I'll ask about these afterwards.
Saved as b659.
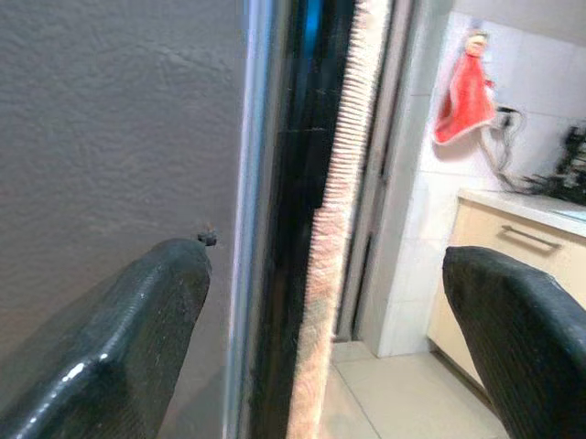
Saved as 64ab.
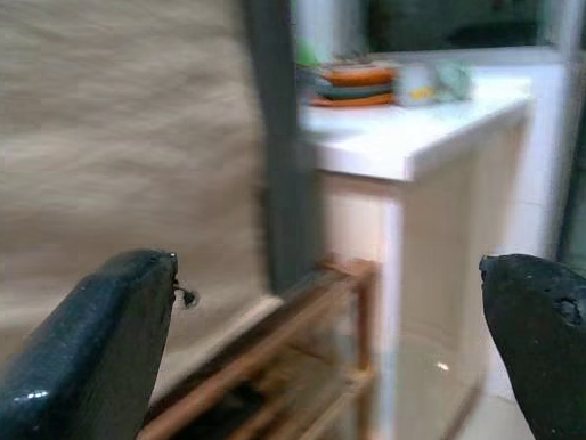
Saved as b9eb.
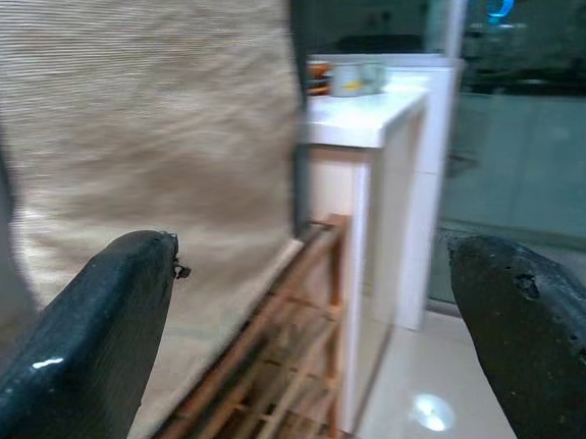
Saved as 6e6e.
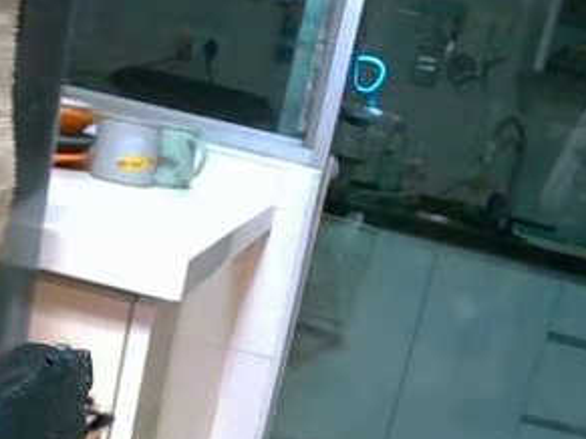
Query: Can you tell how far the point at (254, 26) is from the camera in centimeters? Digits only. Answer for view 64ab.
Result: 36.2
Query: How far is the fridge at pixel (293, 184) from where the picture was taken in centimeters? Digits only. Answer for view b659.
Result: 12.3
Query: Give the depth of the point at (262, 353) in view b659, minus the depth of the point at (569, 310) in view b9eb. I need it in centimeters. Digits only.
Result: 8.0
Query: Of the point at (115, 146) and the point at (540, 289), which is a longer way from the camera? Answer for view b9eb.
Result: point at (115, 146)
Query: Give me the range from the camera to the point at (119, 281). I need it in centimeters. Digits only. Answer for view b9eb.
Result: 6.9
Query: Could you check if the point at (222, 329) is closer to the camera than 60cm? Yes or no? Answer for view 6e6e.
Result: No
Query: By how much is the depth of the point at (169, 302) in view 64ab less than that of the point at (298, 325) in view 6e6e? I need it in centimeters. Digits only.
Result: 126.2
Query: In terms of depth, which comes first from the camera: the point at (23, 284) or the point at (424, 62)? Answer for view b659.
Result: point at (23, 284)
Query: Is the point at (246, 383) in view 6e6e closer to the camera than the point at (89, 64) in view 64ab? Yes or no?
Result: No
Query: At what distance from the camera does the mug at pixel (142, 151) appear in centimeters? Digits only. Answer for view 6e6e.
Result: 99.0
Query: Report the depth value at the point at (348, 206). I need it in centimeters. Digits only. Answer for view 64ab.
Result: 61.5
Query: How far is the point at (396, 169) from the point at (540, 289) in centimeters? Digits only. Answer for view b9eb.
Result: 85.7
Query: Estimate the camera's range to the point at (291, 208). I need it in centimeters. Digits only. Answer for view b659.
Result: 12.6
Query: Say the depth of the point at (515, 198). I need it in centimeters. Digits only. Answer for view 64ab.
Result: 94.6
